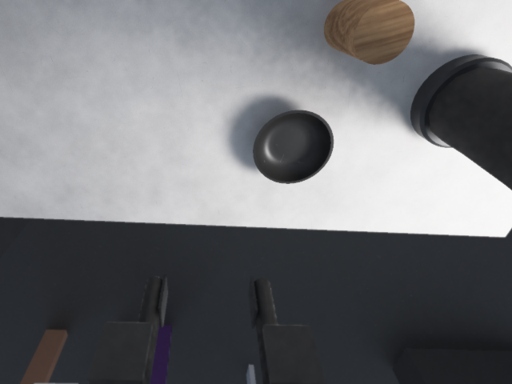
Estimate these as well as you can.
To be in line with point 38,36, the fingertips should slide 161 millimetres left.
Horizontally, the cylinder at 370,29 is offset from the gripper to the right.
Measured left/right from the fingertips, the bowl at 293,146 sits 91 millimetres right.
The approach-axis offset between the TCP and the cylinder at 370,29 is 160 millimetres.
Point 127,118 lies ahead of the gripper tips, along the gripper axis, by 225 millimetres.
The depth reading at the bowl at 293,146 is 349 millimetres.
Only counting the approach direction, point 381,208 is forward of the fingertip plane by 224 millimetres.
